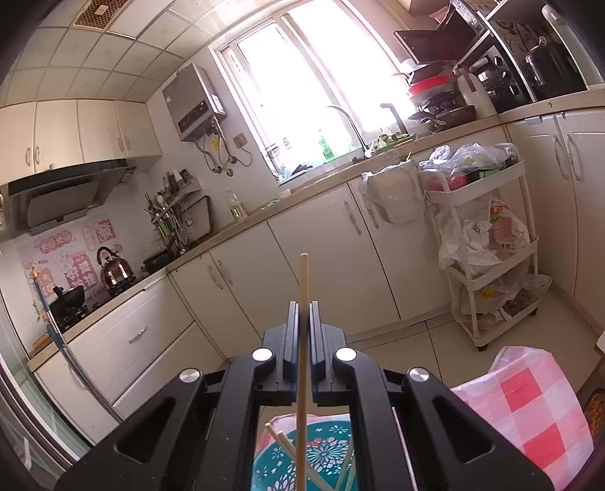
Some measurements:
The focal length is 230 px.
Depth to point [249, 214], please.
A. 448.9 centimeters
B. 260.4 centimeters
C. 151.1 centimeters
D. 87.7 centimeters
C. 151.1 centimeters
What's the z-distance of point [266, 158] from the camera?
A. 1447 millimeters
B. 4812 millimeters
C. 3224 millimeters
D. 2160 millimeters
A. 1447 millimeters
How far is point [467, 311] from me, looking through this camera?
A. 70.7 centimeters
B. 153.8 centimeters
A. 70.7 centimeters
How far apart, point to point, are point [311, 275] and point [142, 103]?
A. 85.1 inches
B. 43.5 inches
A. 85.1 inches
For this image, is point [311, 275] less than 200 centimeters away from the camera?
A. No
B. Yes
B. Yes
